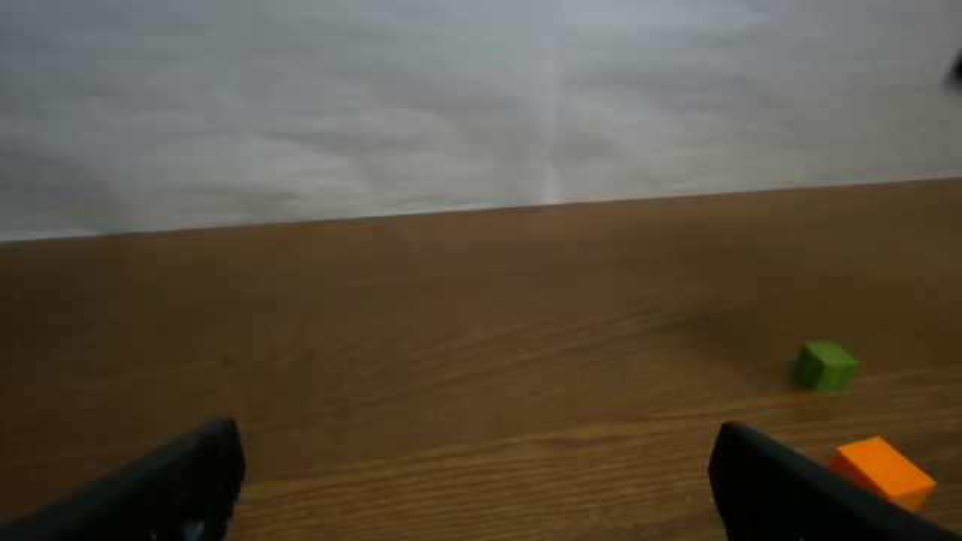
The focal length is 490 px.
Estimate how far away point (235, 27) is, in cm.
50.7
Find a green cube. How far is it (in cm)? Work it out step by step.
Location: (827, 365)
Opposite edges: (825, 341), (825, 389)
Size in the image = 389 - 341 = 48 px
Real size: about 3.6 cm
Distance = focal length * real size / size in the image = 490 * 3.6 / 48 = 36.8 cm
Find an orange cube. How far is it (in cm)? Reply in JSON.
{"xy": [869, 463], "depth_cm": 22.4}
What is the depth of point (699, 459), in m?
0.309
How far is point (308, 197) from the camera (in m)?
0.611
